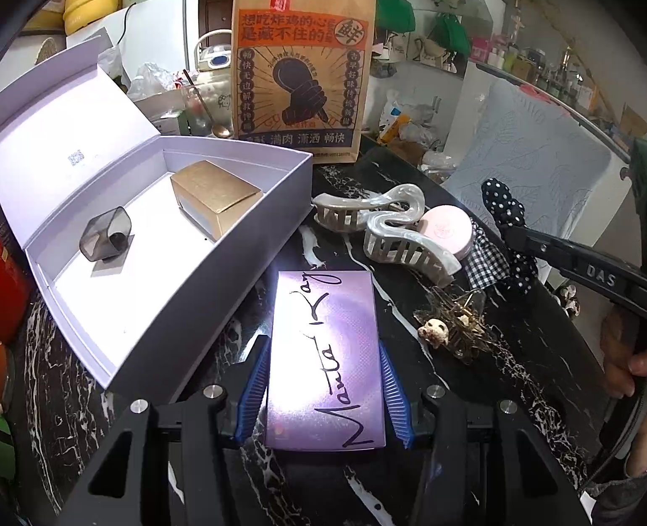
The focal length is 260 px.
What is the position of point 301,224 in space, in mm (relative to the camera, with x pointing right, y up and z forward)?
(-20, 35, 234)

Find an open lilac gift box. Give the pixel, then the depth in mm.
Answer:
[222, 276], 144 mm

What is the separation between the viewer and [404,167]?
33.5cm

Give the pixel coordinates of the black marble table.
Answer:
[533,369]

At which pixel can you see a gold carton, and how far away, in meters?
[216,201], 0.184 meters

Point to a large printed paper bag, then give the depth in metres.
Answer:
(300, 75), 0.221 metres

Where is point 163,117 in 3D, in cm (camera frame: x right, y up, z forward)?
(-23.0, 21.4, 27.6)

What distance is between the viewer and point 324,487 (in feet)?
0.328

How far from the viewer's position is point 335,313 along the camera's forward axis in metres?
0.120

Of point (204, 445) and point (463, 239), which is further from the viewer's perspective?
point (463, 239)

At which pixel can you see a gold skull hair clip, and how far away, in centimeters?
(449, 327), 14.7 centimeters

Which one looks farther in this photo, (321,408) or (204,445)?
(321,408)

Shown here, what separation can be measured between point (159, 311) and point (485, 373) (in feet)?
0.675

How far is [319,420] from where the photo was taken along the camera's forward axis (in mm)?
91

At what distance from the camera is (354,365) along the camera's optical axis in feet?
0.344

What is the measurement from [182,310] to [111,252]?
13.8 centimetres

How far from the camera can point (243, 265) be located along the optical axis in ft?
0.536

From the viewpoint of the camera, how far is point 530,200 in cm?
53.6

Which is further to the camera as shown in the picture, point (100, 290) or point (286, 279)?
point (100, 290)

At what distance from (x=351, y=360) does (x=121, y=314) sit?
0.177 m

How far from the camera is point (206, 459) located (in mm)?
46

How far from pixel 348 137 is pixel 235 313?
243 millimetres
